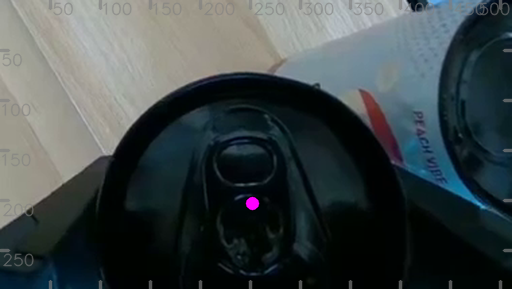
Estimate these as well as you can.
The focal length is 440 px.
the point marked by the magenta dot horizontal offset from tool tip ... 0.1 centimetres to the right
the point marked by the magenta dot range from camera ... 8.5 centimetres
